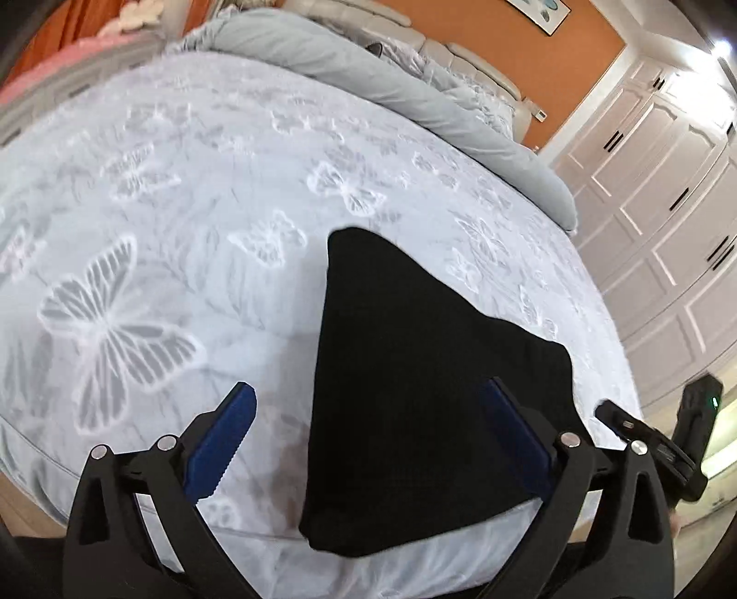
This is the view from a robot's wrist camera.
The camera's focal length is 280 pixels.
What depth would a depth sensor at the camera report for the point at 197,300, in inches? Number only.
7.4
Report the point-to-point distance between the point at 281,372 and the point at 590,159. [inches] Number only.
100.6
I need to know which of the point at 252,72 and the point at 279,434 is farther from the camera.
point at 252,72
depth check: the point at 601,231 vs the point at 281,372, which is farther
point at 601,231
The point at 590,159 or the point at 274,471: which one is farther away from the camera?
point at 590,159
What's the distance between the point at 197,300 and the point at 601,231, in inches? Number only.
84.3
